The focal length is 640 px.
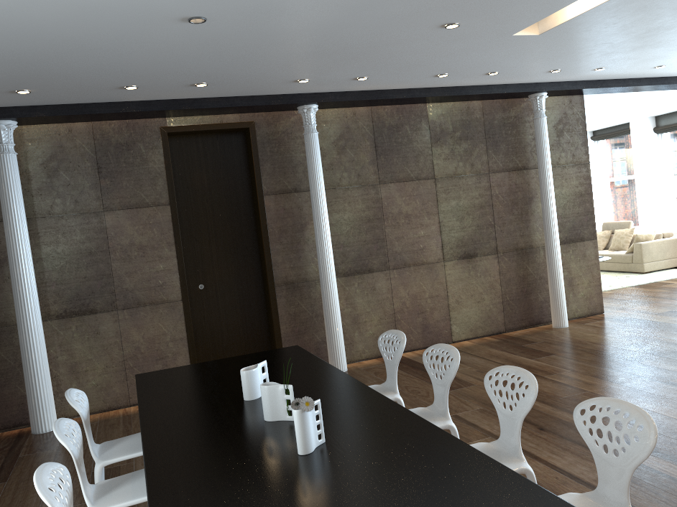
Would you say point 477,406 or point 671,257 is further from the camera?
point 671,257

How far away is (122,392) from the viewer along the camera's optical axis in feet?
21.3

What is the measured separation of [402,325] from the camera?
749cm

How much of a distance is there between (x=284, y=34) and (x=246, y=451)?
298cm

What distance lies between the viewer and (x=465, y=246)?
7.74m

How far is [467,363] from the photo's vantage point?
21.8 ft

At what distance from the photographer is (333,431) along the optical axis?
283 centimetres

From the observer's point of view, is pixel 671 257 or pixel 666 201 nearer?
pixel 671 257

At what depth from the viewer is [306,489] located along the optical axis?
225cm

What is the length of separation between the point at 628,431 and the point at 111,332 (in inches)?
209

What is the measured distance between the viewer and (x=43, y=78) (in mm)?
4951

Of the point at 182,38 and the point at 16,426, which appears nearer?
the point at 182,38

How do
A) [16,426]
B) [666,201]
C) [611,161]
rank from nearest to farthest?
1. [16,426]
2. [666,201]
3. [611,161]

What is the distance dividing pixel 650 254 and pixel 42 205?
33.1ft

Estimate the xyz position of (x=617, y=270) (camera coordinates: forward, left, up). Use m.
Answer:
(12.11, -5.34, -0.32)

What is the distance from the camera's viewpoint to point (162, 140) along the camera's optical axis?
21.6 ft

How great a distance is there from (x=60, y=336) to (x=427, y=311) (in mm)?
4016

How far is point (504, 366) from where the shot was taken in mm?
3213

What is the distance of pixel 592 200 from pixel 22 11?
277 inches

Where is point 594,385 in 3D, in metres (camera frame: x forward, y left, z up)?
(5.39, -2.18, -1.13)

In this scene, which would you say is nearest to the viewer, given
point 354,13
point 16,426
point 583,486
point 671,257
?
point 583,486

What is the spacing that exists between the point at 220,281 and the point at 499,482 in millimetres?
5275

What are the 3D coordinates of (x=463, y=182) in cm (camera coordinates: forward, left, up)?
(772, -152, 87)
